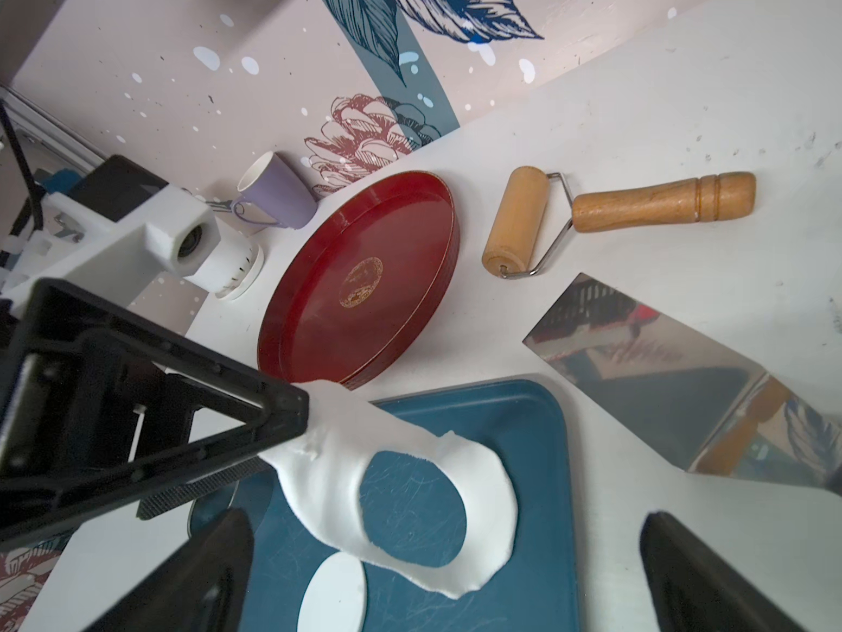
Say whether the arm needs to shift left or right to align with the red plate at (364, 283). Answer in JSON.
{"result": "left"}
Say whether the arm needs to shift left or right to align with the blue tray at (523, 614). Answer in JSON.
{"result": "right"}
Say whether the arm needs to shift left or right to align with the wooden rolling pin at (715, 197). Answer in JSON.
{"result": "right"}
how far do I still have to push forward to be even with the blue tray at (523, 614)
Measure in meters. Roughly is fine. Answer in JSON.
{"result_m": 0.05}
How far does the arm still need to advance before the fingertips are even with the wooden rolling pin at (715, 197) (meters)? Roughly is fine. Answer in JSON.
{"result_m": 0.19}
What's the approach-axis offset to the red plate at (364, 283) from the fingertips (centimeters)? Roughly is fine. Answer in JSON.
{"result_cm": 36}
